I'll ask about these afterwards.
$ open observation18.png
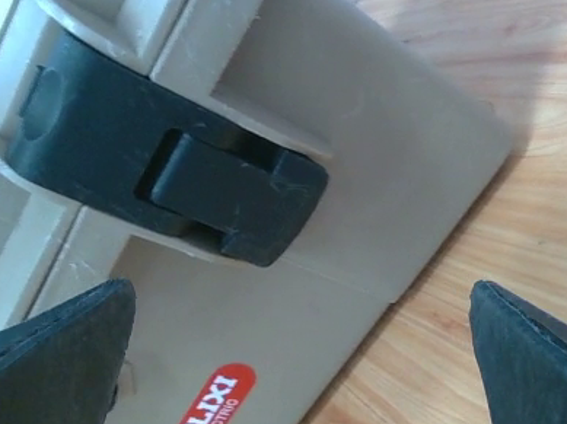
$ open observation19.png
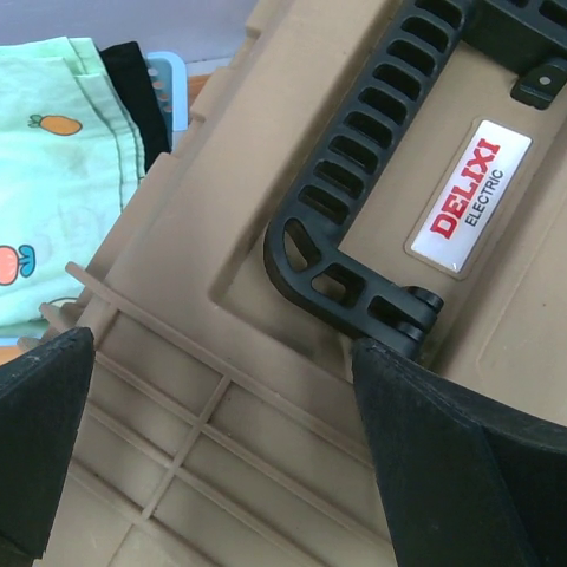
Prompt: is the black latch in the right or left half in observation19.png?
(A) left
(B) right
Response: (B) right

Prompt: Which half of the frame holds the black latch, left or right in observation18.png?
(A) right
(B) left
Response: (B) left

